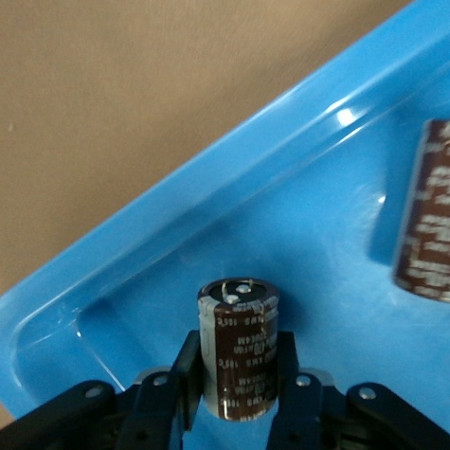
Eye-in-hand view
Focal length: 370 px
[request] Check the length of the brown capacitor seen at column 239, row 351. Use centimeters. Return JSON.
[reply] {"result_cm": 5}
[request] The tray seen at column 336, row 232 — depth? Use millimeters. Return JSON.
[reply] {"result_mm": 152}
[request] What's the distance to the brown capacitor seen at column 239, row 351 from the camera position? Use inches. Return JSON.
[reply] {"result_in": 5}
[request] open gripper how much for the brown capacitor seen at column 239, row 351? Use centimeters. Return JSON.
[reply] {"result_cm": 3}
